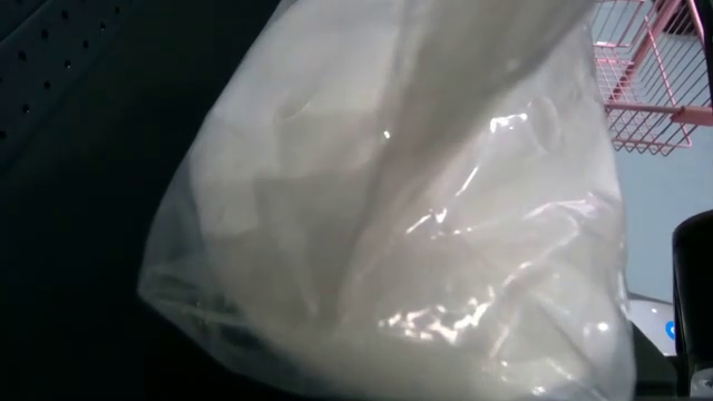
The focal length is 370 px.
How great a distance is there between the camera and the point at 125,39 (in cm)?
32.6

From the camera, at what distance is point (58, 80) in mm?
287

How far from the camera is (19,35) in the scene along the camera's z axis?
26.0 centimetres

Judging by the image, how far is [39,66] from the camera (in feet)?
0.90

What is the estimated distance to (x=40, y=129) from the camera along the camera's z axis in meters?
0.28

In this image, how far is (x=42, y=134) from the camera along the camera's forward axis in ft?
0.90

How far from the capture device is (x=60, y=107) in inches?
11.39

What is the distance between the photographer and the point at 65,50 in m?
0.29

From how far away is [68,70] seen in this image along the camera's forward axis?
11.54 inches
